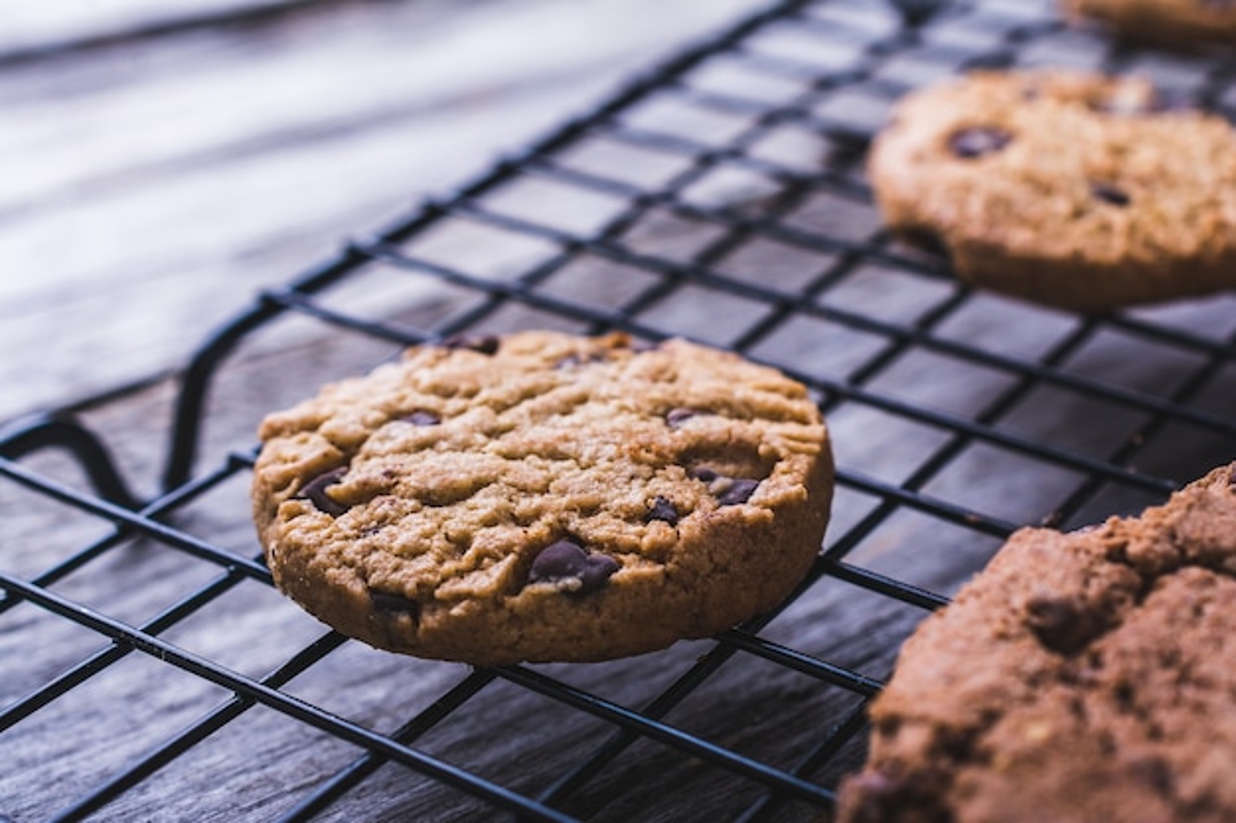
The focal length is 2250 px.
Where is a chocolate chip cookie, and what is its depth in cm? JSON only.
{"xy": [545, 498], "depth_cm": 24.8}
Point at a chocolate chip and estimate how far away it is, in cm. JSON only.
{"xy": [573, 567], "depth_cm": 23.9}
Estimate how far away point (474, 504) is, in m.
0.248
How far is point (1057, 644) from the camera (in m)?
0.216
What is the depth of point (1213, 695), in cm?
20.6
